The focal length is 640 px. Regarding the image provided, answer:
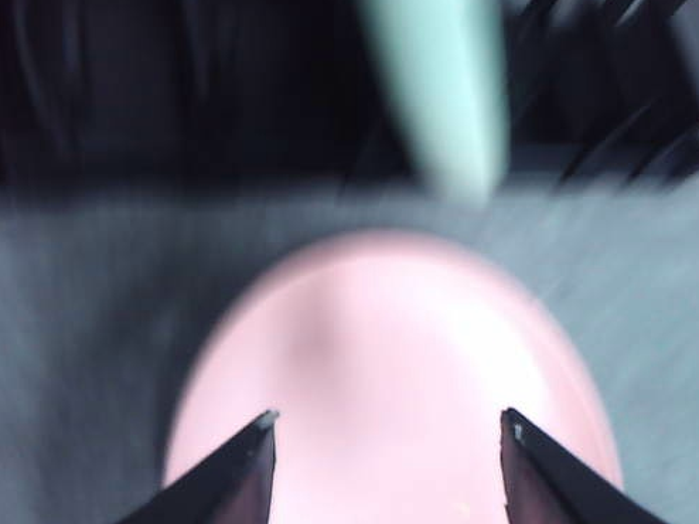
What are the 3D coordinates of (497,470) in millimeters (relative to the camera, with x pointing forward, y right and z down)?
(294, 69, 97)

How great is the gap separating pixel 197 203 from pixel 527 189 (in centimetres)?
18.7

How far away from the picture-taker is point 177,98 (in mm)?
293

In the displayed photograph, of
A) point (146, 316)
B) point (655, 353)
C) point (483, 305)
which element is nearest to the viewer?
point (146, 316)

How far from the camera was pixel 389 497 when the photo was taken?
274 mm

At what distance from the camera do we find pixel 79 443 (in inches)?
9.57

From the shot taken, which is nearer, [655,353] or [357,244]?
[357,244]

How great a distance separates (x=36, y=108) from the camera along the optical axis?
24.2 cm

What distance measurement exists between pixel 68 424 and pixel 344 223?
0.147 meters

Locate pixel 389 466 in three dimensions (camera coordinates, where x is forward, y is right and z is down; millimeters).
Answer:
(279, 18, 90)

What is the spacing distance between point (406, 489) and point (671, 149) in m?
0.250

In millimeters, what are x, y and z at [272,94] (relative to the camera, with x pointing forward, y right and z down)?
(308, -36, -79)

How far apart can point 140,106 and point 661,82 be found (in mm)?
290

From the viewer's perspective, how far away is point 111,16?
0.293 m

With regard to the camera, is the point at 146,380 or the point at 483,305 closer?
the point at 146,380

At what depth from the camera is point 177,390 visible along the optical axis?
26.2 centimetres

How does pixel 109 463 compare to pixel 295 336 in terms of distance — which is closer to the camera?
pixel 109 463

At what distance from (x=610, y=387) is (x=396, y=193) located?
0.158m

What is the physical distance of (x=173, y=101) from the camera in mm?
291

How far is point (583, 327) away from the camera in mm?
350

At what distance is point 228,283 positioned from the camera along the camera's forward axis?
284mm

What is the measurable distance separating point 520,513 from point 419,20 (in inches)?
5.38

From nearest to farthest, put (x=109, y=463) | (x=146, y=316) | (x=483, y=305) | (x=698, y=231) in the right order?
(x=109, y=463)
(x=146, y=316)
(x=483, y=305)
(x=698, y=231)
